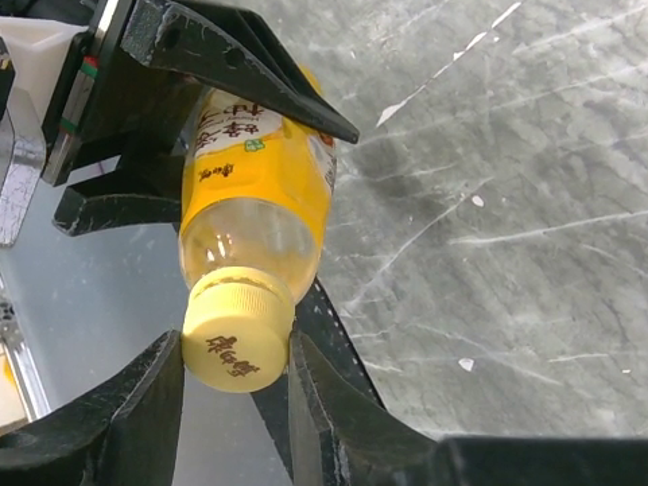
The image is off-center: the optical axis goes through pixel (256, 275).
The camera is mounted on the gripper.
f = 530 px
**Question:** Find the displacement vector from the gripper fingertips to the yellow bottle, in centimeters, with components along the camera axes, x right, y down, z forward.
**Answer:** (0.7, -4.9, 3.2)

